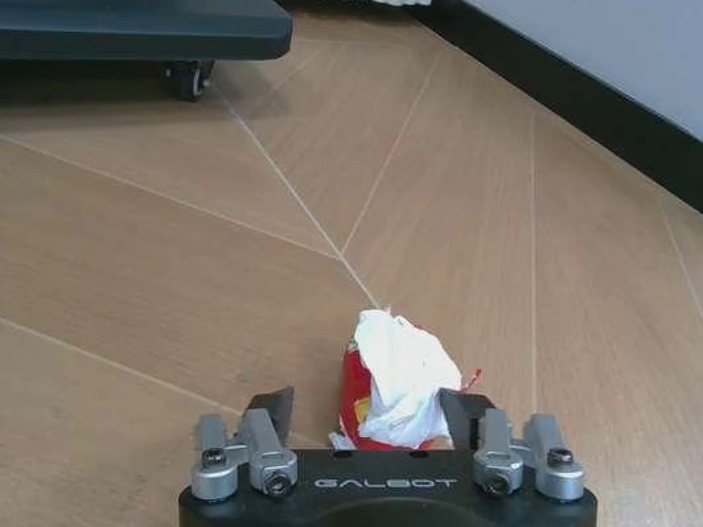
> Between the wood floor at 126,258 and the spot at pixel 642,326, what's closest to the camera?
Should be the wood floor at 126,258.
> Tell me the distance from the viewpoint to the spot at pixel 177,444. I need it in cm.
Estimated at 23.5 centimetres.
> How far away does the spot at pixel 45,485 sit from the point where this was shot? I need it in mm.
Around 208 millimetres.
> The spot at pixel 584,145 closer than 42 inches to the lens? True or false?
True
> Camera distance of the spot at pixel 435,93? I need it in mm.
Estimated at 648 millimetres.
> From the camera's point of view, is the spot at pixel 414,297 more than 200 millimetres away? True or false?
True
